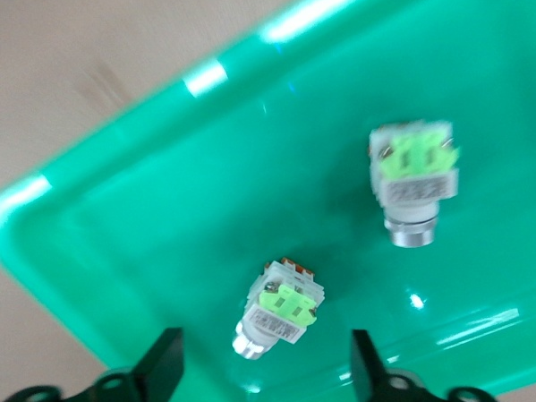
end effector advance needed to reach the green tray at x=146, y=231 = 2 in
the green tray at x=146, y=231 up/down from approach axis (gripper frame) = Up: 2 in
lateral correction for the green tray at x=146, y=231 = Left
